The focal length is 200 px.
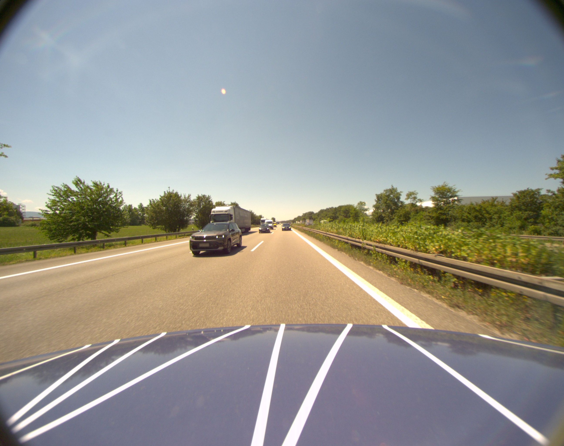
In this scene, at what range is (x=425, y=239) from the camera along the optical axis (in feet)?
17.6

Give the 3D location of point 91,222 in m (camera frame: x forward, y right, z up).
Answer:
(18.85, -18.26, 0.31)

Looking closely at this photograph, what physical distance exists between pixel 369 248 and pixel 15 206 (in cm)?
2138

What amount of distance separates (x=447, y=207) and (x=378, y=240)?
33.0 metres

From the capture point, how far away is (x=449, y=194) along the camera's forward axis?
31.3 m

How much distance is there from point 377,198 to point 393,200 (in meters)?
8.39

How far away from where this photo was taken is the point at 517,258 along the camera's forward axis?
3344mm

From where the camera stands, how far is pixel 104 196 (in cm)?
2119

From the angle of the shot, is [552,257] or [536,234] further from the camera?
[536,234]

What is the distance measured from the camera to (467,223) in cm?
2706

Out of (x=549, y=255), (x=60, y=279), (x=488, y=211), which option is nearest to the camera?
(x=549, y=255)

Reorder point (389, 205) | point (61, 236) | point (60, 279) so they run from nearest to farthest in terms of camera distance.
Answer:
point (60, 279) < point (61, 236) < point (389, 205)

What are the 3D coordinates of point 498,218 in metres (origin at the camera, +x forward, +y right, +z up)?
(24.32, 26.43, 0.82)

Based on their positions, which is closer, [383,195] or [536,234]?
[536,234]

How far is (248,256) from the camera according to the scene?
1006cm

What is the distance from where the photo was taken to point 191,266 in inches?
318

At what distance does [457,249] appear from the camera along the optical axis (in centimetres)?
425

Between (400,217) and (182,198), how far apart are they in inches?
1717

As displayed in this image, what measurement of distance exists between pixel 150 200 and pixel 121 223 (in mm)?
7894

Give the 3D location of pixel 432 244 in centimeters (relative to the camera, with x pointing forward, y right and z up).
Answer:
(482, 364, -47)

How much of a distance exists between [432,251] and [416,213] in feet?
146

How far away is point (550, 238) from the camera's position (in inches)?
659
